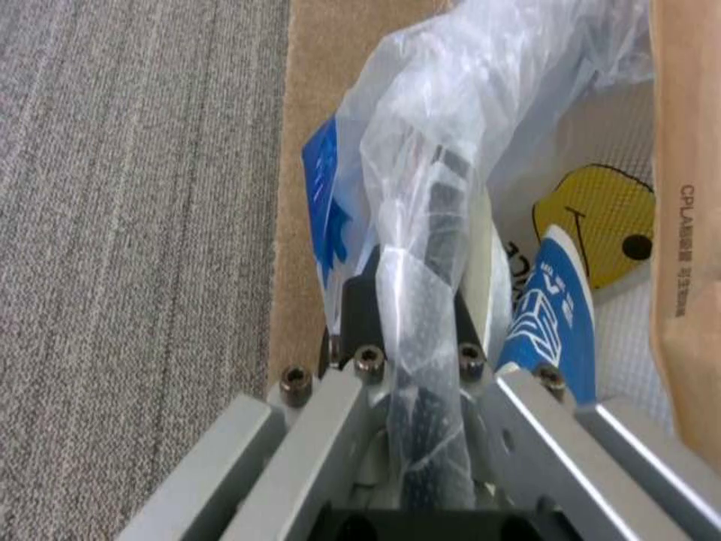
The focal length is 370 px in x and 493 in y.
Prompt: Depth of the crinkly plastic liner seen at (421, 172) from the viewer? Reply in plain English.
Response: 10.9 cm or so.

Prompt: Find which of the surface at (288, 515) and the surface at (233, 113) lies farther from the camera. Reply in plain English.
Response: The surface at (233, 113) is the more distant one.

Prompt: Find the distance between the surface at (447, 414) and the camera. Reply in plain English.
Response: Somewhere near 9.0 cm.

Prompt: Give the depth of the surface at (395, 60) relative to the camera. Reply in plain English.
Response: Close to 13.3 cm.

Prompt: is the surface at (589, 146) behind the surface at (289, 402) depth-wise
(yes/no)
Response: Yes.

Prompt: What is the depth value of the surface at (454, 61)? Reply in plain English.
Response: It's 11.8 cm away.

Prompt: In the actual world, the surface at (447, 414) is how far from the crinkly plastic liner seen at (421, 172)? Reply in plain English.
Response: It comes to 5.3 cm.

